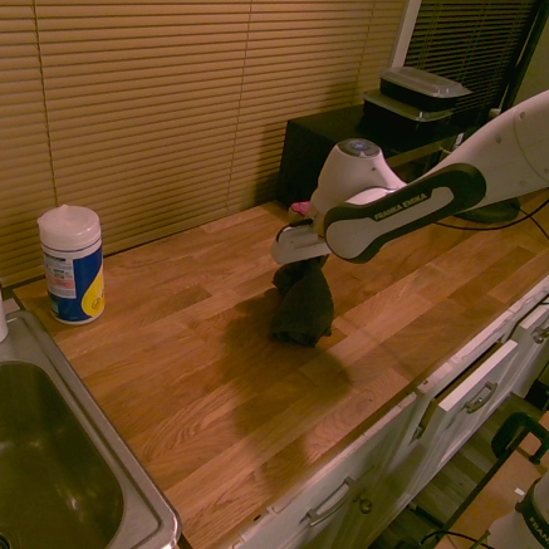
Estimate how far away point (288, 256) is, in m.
0.950
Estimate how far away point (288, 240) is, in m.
0.917
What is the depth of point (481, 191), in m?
0.624
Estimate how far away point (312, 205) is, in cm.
91.3
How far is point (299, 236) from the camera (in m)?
0.917
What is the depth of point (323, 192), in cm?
87.0
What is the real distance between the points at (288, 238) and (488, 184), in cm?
36.3
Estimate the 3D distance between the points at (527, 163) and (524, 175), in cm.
1.6
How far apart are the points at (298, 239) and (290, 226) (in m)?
0.030
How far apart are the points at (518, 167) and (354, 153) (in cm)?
25.1
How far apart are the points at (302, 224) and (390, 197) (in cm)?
23.1
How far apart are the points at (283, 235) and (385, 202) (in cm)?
24.5
